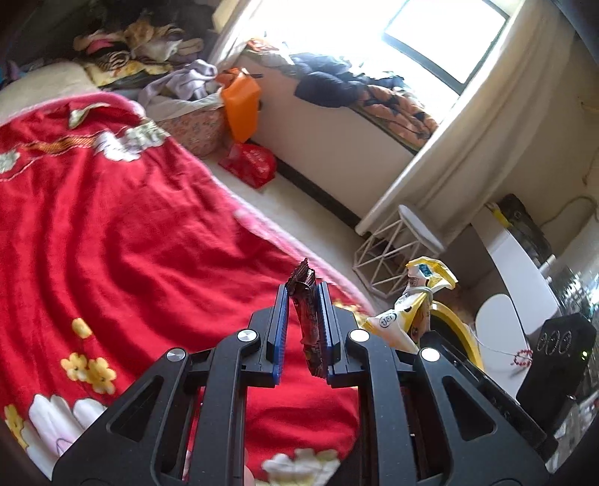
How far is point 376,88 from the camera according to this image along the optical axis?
108.9 centimetres

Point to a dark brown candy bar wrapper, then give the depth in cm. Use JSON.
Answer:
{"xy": [308, 318], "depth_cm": 11.5}

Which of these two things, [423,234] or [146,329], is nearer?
[146,329]

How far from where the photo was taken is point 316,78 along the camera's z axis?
1133 mm

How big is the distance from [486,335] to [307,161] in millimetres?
1374

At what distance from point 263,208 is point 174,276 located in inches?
41.32

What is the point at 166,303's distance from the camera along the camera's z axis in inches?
6.78

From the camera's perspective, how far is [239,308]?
21.4cm

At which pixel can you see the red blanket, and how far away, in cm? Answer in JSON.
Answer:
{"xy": [112, 243], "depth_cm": 17.2}

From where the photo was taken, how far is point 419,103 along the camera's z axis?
1.070 metres

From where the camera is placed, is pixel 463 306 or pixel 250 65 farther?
pixel 250 65

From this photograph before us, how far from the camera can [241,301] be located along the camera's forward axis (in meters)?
0.224

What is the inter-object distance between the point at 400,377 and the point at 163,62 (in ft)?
5.636

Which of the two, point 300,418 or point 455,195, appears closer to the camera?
point 300,418

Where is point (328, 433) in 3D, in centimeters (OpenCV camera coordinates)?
(2.7, 18.1, 15.4)

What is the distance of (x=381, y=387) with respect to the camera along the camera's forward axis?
0.053 meters

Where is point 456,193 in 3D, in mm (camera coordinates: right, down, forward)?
(878, -251, 1060)

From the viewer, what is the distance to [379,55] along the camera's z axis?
1.441 meters

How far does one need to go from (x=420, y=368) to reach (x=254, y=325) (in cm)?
6.7
